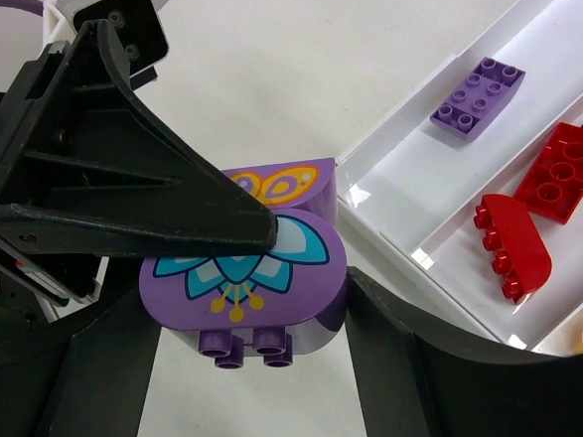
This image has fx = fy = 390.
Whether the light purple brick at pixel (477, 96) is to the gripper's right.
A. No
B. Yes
B
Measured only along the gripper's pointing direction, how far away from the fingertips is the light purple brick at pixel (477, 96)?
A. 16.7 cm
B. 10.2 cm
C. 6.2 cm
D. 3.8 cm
A
